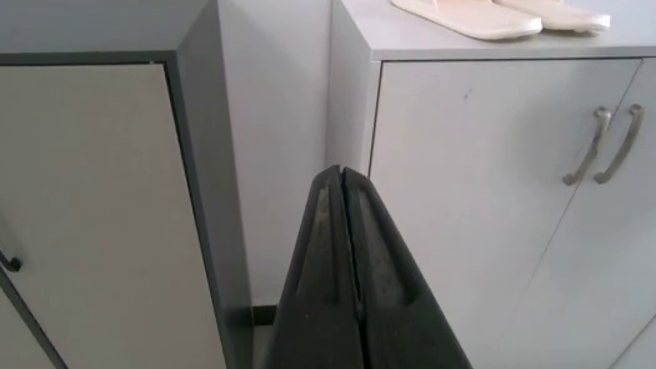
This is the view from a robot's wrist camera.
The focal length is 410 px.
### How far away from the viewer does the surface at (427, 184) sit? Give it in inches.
16.5in.

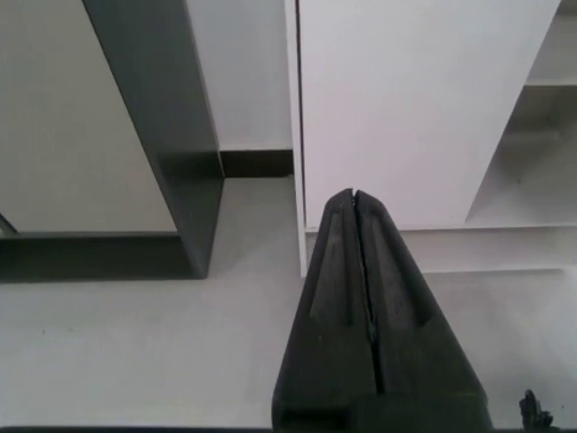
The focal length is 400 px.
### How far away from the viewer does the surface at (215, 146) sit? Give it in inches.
28.8in.

